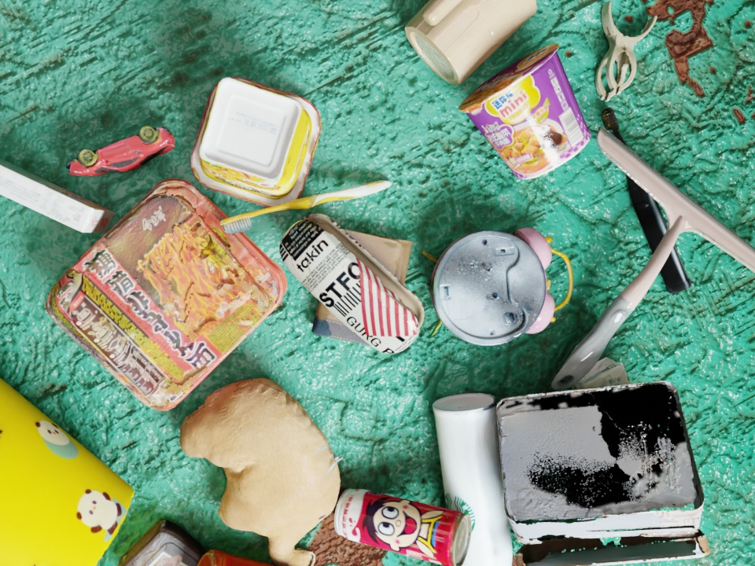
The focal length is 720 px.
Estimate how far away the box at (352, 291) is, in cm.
71.9
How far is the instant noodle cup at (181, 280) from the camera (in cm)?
71.0
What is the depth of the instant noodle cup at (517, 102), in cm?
72.1
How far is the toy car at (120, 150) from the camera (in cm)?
70.9
